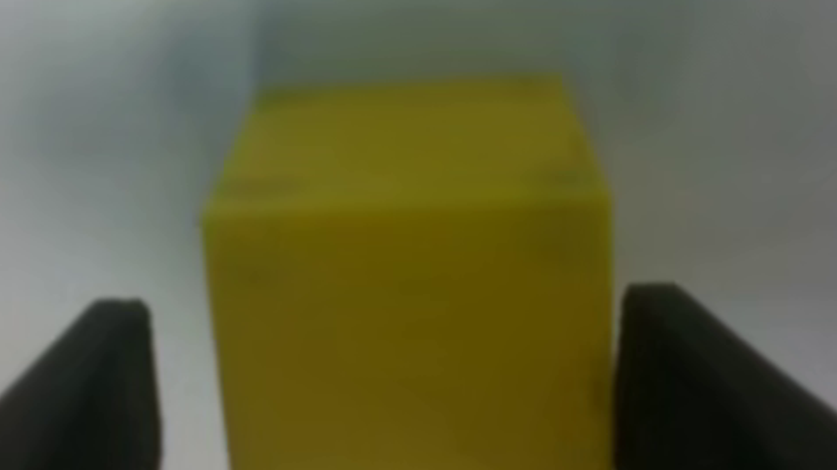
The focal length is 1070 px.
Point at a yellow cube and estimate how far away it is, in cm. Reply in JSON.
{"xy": [407, 298], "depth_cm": 10.3}
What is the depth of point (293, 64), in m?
0.14
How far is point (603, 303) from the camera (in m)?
0.10
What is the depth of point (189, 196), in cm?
14.3
